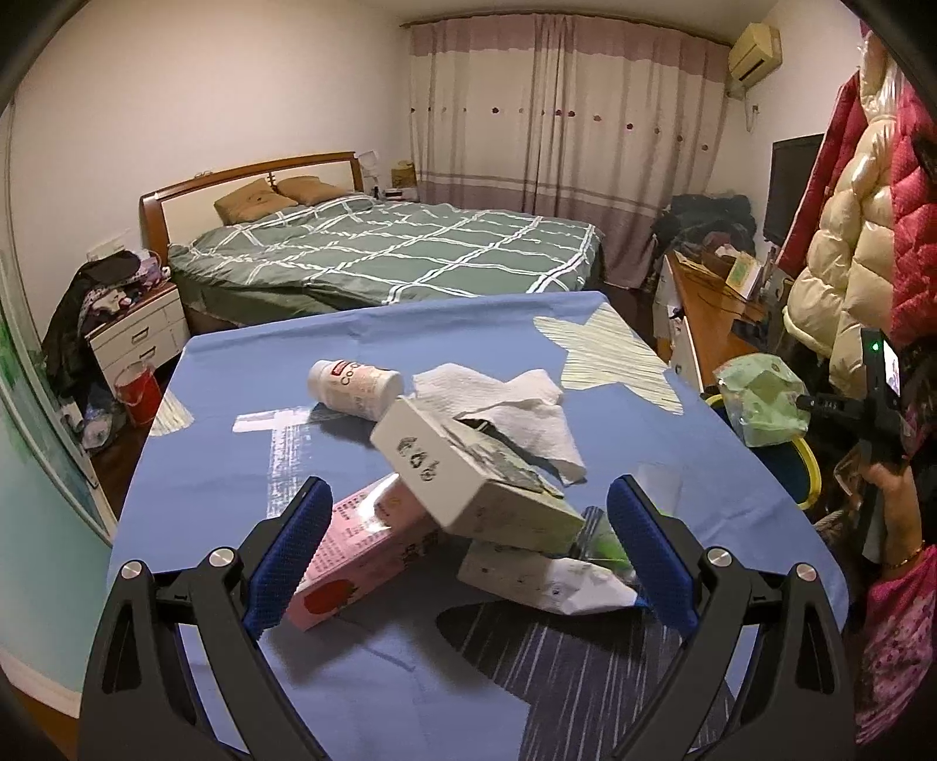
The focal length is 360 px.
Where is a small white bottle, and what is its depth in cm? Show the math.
Pixel: (355, 390)
Opposite edges: (348, 415), (360, 363)
Size in the image = √((360 − 348)² + (415 − 363)²) = 53 px
True size ≈ 4.5 cm
Distance = focal length × true size ÷ size in the image = 360 × 4.5 ÷ 53 = 30.6 cm
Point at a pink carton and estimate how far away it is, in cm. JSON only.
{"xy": [358, 551], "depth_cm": 16.2}
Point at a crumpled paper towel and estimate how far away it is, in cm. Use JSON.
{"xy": [510, 410], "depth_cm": 29.1}
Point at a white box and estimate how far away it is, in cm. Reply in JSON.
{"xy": [469, 486], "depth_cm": 14.5}
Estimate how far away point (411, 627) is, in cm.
17.1
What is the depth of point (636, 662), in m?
0.147
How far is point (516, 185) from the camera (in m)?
2.737
